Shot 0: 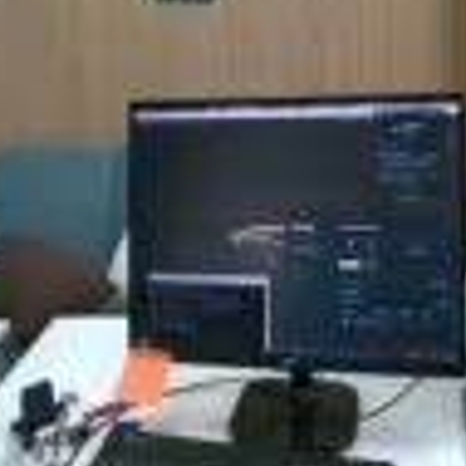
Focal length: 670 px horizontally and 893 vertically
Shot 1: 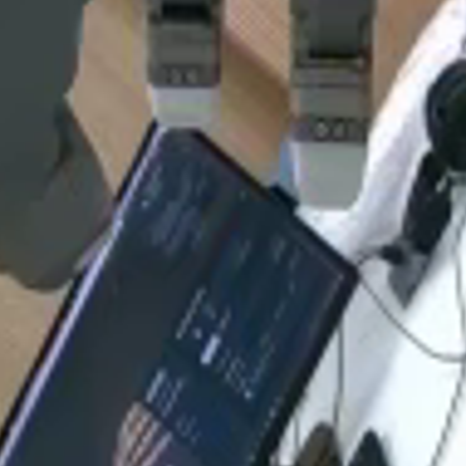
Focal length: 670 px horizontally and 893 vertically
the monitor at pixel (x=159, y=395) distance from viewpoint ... 37.3 in
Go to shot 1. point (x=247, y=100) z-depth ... 103.2 in
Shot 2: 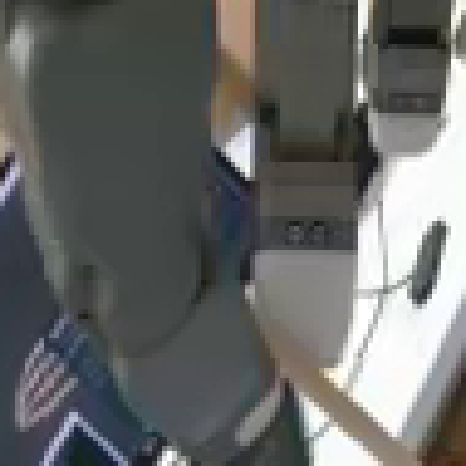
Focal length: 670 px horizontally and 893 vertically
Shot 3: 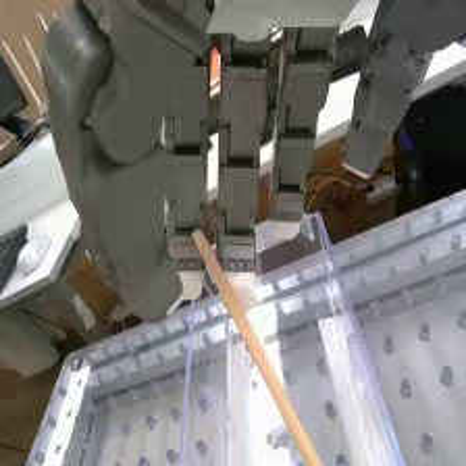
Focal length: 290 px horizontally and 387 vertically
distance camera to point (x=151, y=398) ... 11.6 in
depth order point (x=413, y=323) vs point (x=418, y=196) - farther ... Point (x=418, y=196)
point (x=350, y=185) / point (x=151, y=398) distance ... 56.1 in
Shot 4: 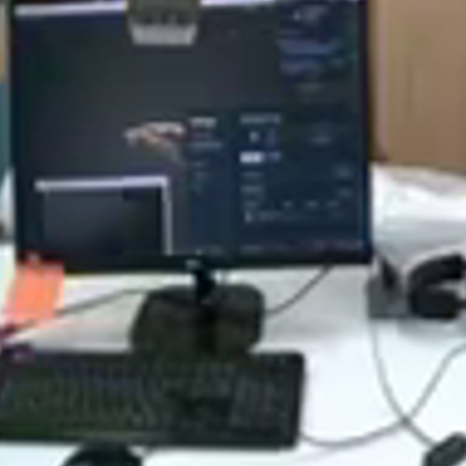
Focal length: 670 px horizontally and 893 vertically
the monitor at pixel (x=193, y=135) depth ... 39.7 in
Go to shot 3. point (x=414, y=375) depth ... 8.7 in
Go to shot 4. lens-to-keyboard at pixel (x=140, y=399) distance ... 35.7 in
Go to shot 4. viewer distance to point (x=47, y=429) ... 34.4 in
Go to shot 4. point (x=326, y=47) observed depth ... 38.5 in
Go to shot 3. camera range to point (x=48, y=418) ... 11.7 in
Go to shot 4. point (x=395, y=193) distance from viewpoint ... 43.7 in
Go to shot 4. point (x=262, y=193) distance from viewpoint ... 39.8 in
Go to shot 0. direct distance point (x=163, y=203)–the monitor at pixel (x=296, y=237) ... 8.7 in
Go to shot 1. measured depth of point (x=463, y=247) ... 33.2 in
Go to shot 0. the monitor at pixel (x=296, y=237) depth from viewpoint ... 41.9 in
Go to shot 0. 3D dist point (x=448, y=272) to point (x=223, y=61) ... 71.0 in
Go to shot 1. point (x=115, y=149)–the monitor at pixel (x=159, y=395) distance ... 68.8 in
